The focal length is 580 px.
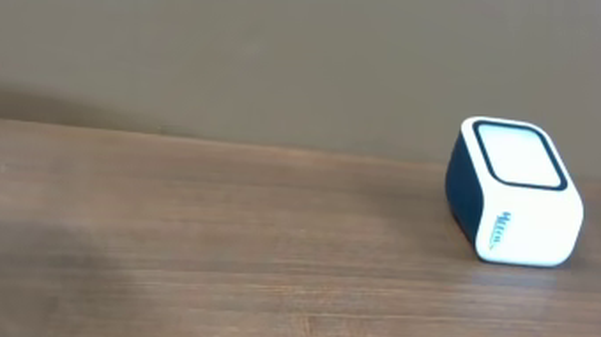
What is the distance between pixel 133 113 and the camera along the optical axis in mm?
603

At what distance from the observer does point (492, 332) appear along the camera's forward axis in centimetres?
39.2

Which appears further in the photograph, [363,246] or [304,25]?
[304,25]

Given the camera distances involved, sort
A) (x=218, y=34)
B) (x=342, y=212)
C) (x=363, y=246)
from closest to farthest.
(x=363, y=246) → (x=342, y=212) → (x=218, y=34)

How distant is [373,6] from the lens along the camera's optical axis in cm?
57.9

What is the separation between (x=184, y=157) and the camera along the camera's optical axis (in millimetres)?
568

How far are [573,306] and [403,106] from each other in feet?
0.901

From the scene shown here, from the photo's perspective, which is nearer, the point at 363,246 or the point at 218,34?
the point at 363,246

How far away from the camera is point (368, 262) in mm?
448

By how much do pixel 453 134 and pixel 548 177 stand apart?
0.568 feet

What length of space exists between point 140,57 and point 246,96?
0.373 feet

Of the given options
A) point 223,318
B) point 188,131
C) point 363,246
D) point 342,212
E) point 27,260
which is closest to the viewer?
point 223,318

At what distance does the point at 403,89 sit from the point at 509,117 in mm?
127

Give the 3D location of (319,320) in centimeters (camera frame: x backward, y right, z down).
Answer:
(-37.7, 1.2, 10.1)

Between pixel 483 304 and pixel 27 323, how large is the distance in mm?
311

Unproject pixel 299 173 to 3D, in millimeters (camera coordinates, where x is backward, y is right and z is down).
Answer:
(-571, -1, 6)

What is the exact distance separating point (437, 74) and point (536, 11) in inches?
4.43

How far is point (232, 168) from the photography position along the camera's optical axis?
0.562m

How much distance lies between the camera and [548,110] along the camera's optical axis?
0.647m

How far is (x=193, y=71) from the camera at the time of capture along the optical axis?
0.590 meters

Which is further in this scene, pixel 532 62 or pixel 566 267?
pixel 532 62

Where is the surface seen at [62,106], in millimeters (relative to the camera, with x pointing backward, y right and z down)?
(-592, -248, -64)

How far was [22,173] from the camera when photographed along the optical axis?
49.1 cm
